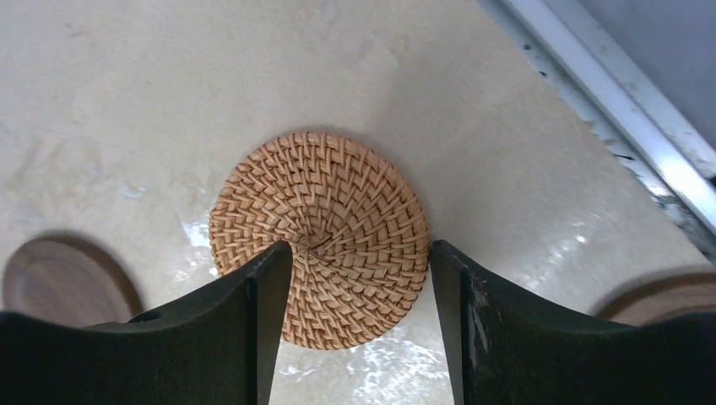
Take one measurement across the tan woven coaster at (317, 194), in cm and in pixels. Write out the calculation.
True size ≈ 9.5 cm
Edges: (247, 159), (402, 317)
Size in the image = √((402 − 247)² + (317 − 159)²) = 221 px
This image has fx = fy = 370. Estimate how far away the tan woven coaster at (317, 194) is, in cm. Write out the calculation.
Depth = focal length × true size ÷ size in the image = 370 × 9.5 ÷ 221 = 15.9 cm
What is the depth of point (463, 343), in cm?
10.1
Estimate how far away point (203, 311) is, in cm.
7.6
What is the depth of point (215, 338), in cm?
7.4
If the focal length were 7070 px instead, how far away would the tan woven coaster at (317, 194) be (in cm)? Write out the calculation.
Depth = focal length × true size ÷ size in the image = 7070 × 9.5 ÷ 221 = 303.9 cm
